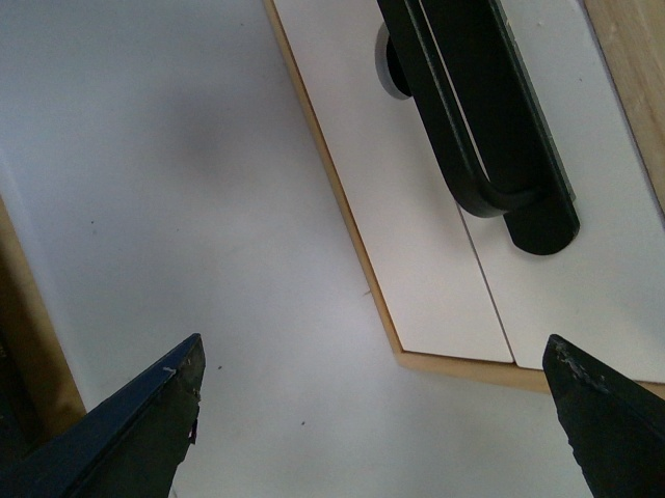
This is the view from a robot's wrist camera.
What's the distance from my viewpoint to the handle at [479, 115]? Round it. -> About 15 centimeters.
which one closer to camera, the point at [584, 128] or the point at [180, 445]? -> The point at [180, 445].
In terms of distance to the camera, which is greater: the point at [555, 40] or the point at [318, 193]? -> The point at [318, 193].
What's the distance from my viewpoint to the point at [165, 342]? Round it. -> About 25 centimeters.
